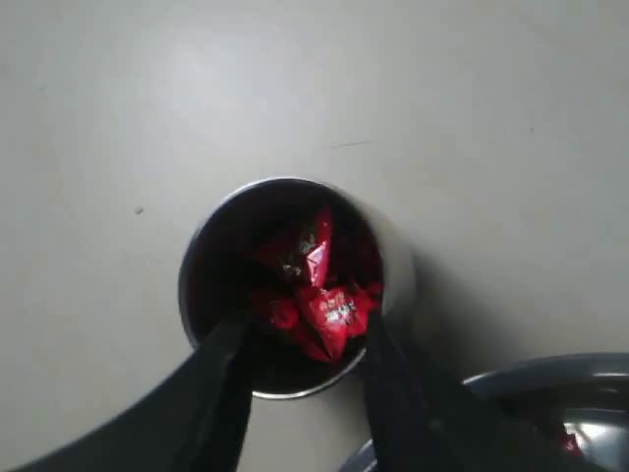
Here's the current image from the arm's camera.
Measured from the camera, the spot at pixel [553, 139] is 200mm away.
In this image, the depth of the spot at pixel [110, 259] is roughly 253mm.
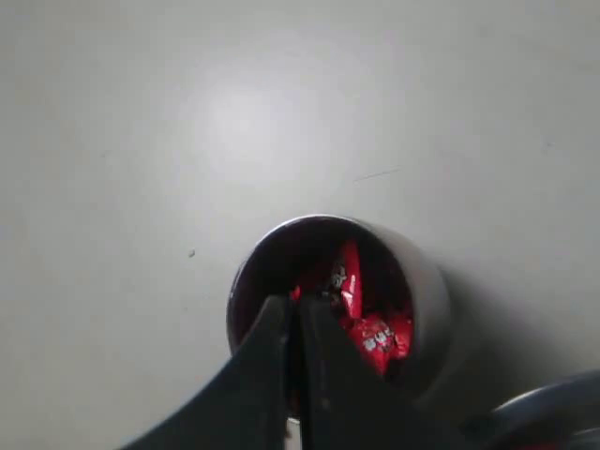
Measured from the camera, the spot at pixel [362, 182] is 233mm away.
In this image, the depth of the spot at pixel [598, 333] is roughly 179mm.
